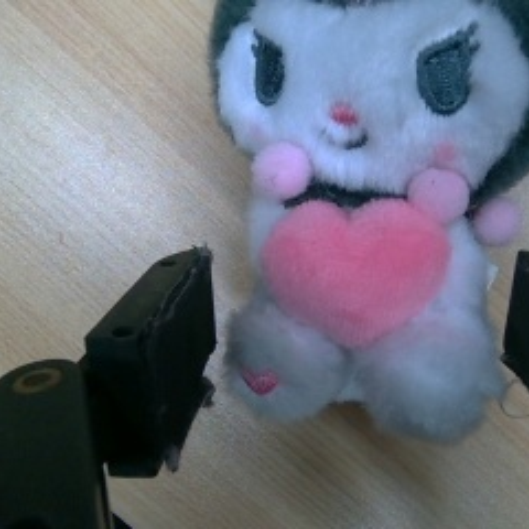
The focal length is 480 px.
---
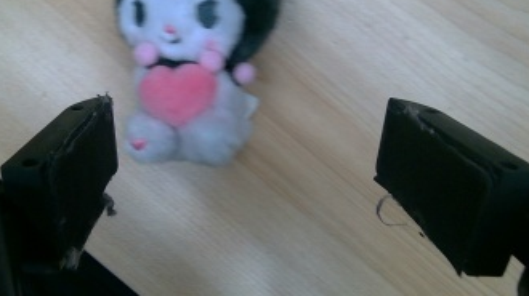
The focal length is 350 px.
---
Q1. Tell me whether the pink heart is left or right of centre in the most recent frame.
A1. Left

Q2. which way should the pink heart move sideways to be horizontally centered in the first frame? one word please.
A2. Left

